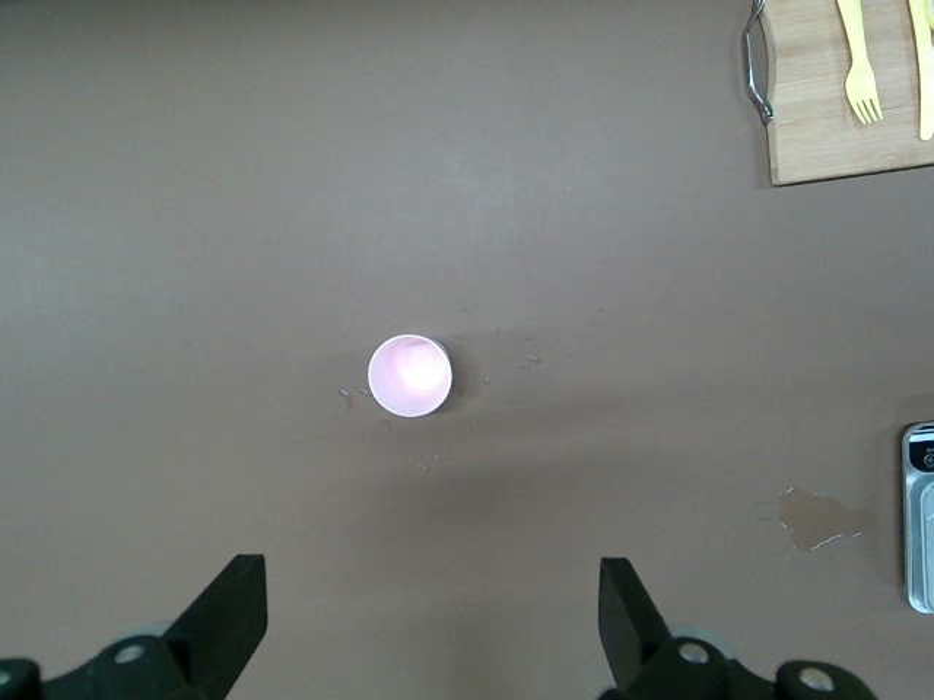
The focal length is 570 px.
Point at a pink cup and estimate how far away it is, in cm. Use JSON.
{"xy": [410, 368], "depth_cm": 57.8}
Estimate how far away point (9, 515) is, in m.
0.645
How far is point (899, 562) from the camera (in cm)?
59.6
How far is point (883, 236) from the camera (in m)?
0.555
